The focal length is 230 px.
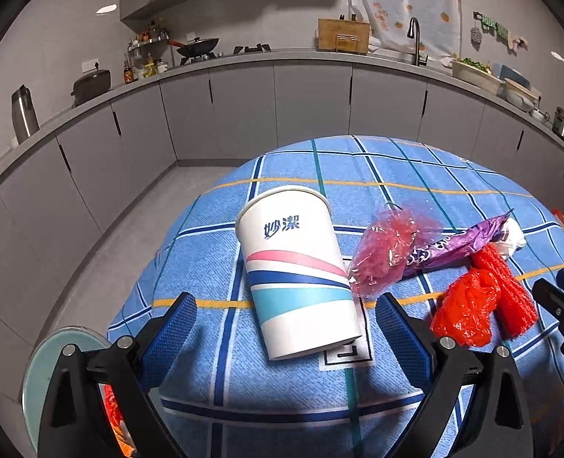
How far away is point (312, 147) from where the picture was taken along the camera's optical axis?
344 millimetres

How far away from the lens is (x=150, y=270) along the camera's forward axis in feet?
1.15

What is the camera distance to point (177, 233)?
0.23 meters

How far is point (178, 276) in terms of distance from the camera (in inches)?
6.93

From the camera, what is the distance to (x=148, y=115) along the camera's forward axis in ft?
3.94

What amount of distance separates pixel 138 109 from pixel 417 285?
63.12 inches

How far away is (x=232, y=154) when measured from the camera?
1508mm

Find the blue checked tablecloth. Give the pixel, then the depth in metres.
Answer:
(397, 166), 0.307 metres

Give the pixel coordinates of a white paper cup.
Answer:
[296, 270]

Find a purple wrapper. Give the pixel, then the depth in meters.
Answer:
[453, 244], 0.156 meters

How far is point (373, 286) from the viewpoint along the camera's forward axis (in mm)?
132

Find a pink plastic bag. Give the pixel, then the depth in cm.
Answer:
[386, 251], 13.1 cm

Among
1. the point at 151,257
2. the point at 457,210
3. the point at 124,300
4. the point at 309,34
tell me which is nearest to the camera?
the point at 457,210

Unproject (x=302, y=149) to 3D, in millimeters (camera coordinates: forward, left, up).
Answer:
(336, -31, 121)

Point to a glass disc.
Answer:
(43, 371)

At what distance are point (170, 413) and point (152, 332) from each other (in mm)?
76

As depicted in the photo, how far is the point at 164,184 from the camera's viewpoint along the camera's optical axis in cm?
150.6

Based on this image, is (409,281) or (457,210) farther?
(457,210)

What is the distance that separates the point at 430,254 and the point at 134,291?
47.2 cm

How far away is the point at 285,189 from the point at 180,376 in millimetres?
134

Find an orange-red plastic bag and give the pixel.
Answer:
(468, 307)

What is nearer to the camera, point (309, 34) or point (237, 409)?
point (237, 409)

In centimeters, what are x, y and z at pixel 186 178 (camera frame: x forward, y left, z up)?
(154.3, 69.1, 37.0)
